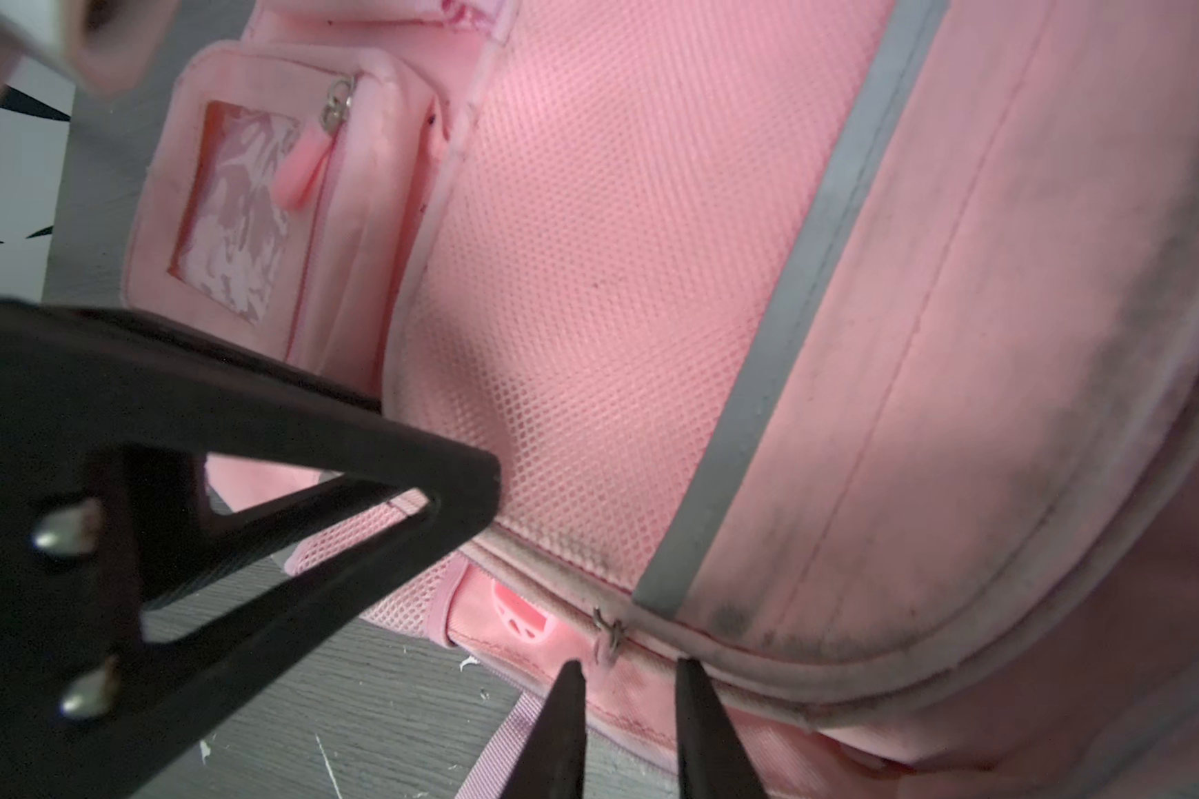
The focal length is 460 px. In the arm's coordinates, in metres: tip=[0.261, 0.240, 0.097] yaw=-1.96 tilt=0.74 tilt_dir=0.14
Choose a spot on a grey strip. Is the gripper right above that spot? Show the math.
Grey strip: at (691, 538)
Spot straight below the gripper: (634, 677)
Gap right in the image ≈ 0.013 m
Gap up in the image ≈ 0.026 m
Image right, in the arm's axes = (cos(yaw), sin(yaw)) = (cos(-1.96), sin(-1.96)) = (-0.379, -0.925)
Image up, in the arm's axes = (-sin(yaw), cos(yaw)) = (0.925, -0.379)
Move = gap right × image right + gap up × image up = 0.013 × (-0.379, -0.925) + 0.026 × (0.925, -0.379) = (0.019, -0.022) m
Goal = tip + move = (0.261, 0.240) + (0.019, -0.022) = (0.280, 0.218) m
Length of the move = √(0.019² + (-0.022)²) = 0.029 m
Lined up (within 0.02 m)? 0.029 ≥ 0.02, so no
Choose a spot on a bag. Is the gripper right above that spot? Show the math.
Bag: at (834, 297)
Spot straight below the gripper: (634, 677)
Gap right in the image ≈ 0.043 m
Gap up in the image ≈ 0.069 m
Image right, in the arm's axes = (cos(yaw), sin(yaw)) = (cos(-1.96), sin(-1.96)) = (-0.379, -0.925)
Image up, in the arm's axes = (-sin(yaw), cos(yaw)) = (0.925, -0.379)
Move = gap right × image right + gap up × image up = 0.043 × (-0.379, -0.925) + 0.069 × (0.925, -0.379) = (0.048, -0.066) m
Goal = tip + move = (0.261, 0.240) + (0.048, -0.066) = (0.309, 0.174) m
Length of the move = √(0.048² + (-0.066)²) = 0.082 m
Lined up (within 0.02 m)? 0.082 ≥ 0.02, so no
